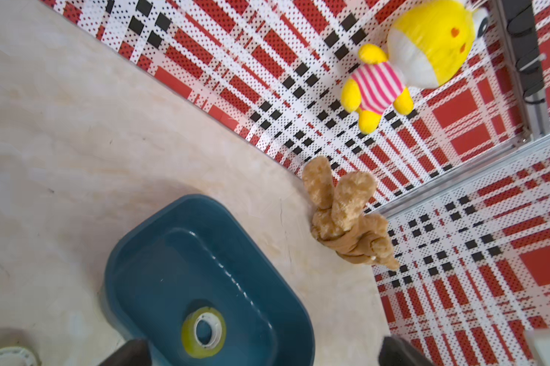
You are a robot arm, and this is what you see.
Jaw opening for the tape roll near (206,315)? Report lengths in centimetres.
~5.1cm

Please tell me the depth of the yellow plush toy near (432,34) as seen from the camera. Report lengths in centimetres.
~34.0cm

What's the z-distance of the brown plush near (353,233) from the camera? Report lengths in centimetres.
~52.8cm

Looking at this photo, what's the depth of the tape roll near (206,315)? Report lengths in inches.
~11.6in

